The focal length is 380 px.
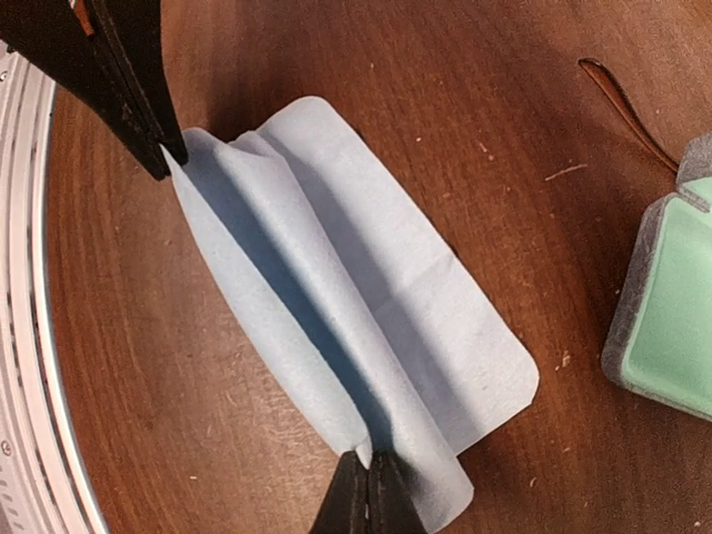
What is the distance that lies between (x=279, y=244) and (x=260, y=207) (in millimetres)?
13

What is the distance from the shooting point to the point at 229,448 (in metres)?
0.125

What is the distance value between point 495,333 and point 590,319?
34 mm

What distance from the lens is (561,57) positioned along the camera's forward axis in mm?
121

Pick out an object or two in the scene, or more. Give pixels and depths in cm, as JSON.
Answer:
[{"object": "case", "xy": [665, 322], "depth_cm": 10.3}]

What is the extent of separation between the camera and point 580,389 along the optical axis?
10.8 cm

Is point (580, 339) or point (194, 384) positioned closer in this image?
point (580, 339)

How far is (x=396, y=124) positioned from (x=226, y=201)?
6.5 centimetres

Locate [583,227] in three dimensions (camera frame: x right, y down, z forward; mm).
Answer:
(76, -13, 113)

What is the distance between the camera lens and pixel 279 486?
120mm

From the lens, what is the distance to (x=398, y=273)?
122 mm

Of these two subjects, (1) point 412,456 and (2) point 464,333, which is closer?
(1) point 412,456

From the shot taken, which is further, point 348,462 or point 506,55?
point 506,55

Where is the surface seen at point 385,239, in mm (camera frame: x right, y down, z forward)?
(8, -8, 124)

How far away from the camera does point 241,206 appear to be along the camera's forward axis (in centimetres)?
11.2

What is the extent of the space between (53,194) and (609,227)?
10.23 inches

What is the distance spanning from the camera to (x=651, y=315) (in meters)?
0.104

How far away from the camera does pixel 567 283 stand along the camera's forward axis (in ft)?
0.369
